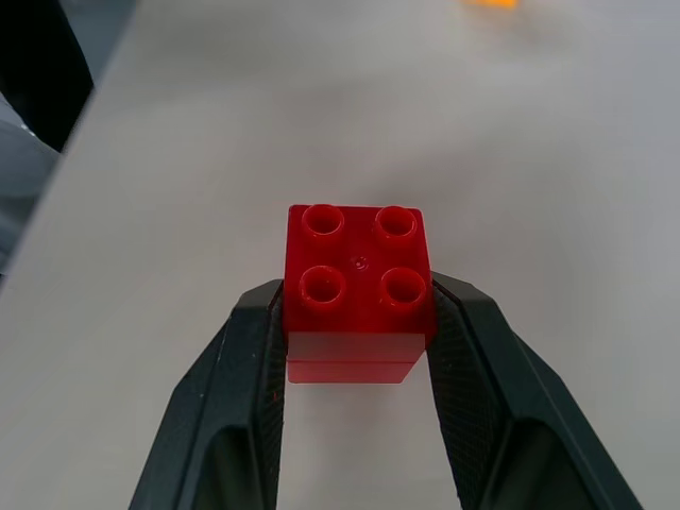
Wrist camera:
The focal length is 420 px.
Operator: Which of the spot at pixel <392, 209> or the spot at pixel <251, 343> is the shorter distance from the camera?
Robot: the spot at pixel <251, 343>
Operator: Who's closer to the camera, the spot at pixel <311, 289> or the spot at pixel <554, 392>?
Robot: the spot at pixel <554, 392>
Operator: Which object has the greater depth, the spot at pixel <248, 358> or the spot at pixel <343, 240>?
Robot: the spot at pixel <343, 240>
Operator: From the camera, how far is the spot at pixel <360, 356>?
Robot: 9.3cm
Operator: Calculate the distance from the spot at pixel <251, 343> to the spot at pixel <392, 209>.
Robot: 4.4cm
